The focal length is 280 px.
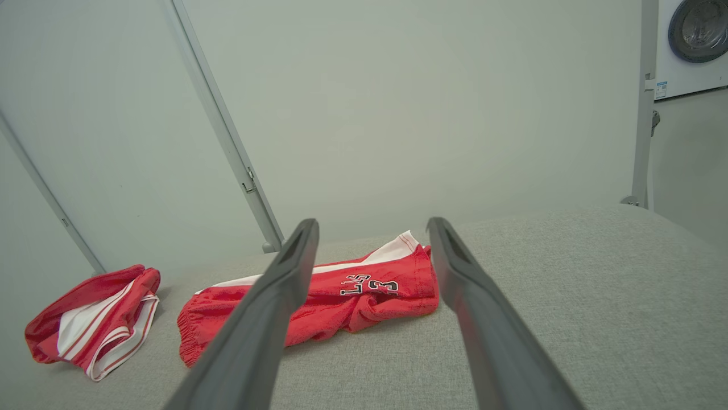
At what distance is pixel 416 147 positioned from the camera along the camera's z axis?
25.51 inches

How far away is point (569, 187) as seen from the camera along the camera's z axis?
59.8 cm

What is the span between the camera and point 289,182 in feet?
2.532

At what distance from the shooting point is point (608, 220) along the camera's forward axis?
1.103 feet

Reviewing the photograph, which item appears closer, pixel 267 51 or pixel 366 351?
pixel 366 351

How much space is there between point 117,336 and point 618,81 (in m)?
0.882

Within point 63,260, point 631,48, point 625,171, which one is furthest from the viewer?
point 63,260

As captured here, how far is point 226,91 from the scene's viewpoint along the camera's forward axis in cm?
70.4

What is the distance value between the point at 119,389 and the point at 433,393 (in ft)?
1.140

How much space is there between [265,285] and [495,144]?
626 millimetres

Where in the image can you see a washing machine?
(694, 40)

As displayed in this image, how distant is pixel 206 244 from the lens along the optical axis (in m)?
0.935

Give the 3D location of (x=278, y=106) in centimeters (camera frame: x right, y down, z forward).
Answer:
(-21.0, -23.8, 68.7)

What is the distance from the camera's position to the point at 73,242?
1039 mm

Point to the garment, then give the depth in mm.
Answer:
[318, 305], 291 mm

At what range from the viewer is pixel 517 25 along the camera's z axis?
0.505m

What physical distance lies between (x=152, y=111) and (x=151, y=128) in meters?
0.053

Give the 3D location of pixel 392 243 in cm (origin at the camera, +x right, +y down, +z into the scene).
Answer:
(3.4, 4.9, 34.7)

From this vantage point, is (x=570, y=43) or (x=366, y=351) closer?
(x=366, y=351)
